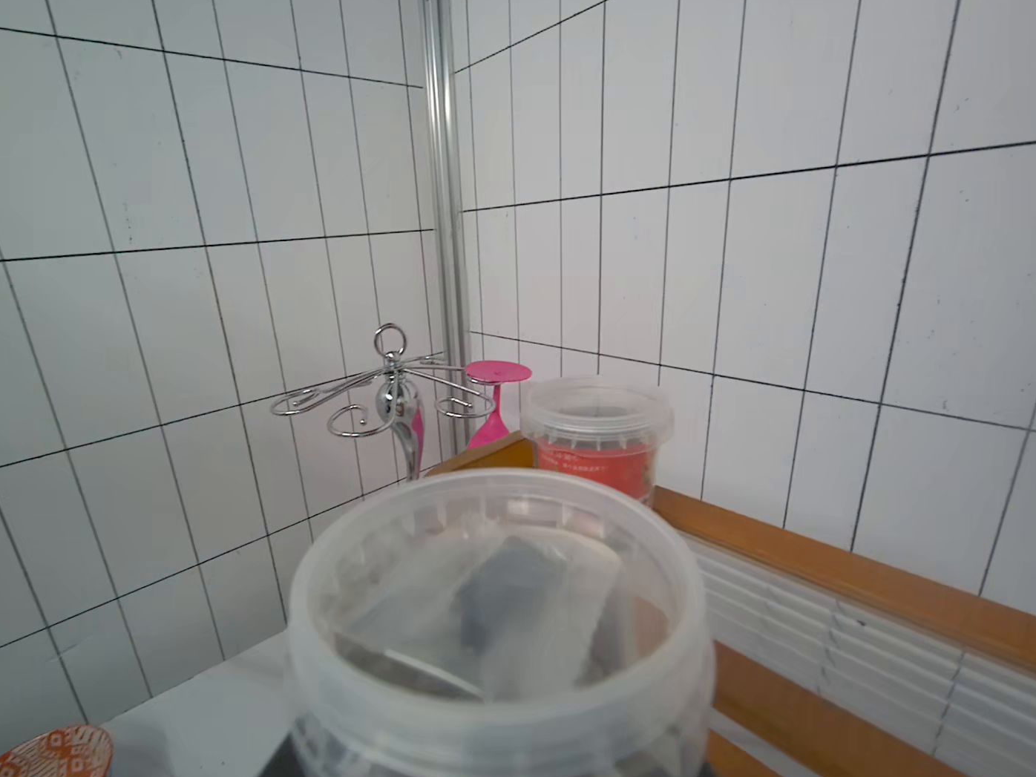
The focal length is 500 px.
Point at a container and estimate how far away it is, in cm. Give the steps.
Location: (594, 426)
Edge pixels: (521, 404), (658, 448)
Apparent size = √((658 − 521)² + (448 − 404)²) = 144 px
True size ≈ 6.2 cm
Depth = focal length × true size ÷ apparent size = 500 × 6.2 ÷ 144 = 21.5 cm
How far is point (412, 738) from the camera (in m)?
0.062
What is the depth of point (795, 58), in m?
0.366
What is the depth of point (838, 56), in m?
0.346
